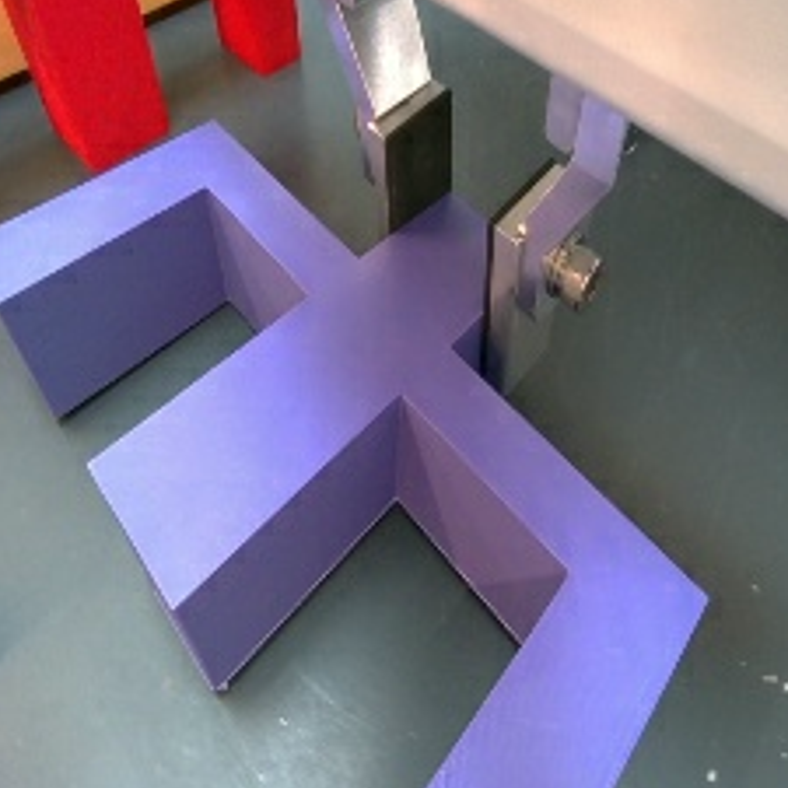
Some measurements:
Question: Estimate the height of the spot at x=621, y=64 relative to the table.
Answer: It's 8.7cm up.

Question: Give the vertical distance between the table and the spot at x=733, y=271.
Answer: Its height is 0.0cm.

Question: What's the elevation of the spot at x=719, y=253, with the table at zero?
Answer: It's 0.0cm up.

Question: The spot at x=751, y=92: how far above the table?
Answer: Its height is 9.1cm.

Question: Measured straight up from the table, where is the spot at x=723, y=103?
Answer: It's 8.9cm up.

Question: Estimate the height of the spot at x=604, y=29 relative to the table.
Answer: Its height is 8.9cm.

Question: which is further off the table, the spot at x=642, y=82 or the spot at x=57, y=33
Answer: The spot at x=642, y=82 is higher.

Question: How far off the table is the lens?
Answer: It's 12.1cm up.

